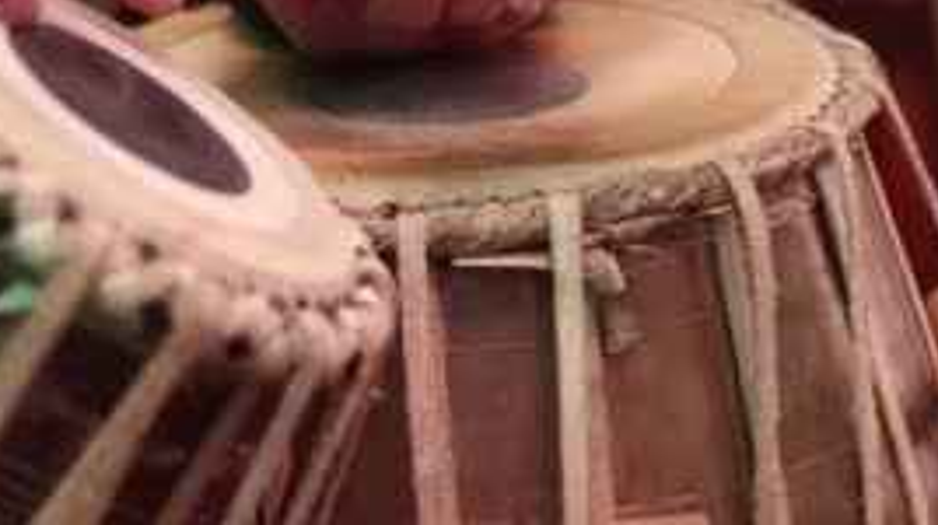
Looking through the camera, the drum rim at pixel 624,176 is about 1.03 m away.
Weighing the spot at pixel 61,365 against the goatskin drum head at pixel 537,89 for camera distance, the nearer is the spot at pixel 61,365.
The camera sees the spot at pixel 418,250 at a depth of 1.01 m.
